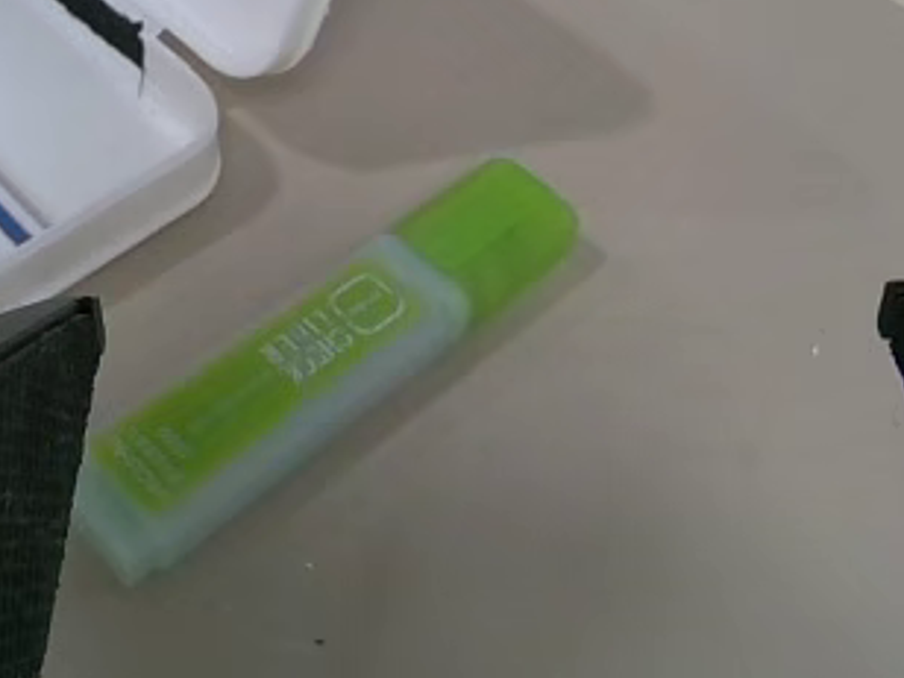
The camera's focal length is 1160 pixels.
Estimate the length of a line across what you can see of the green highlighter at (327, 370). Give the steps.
Physical size ≈ 2.2 cm
Opposite edges: (283, 313), (360, 413)
Size in the image = √((360 - 283)² + (413 - 313)²) = 126 px
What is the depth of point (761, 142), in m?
0.263
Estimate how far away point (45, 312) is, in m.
0.095
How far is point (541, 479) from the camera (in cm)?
20.2
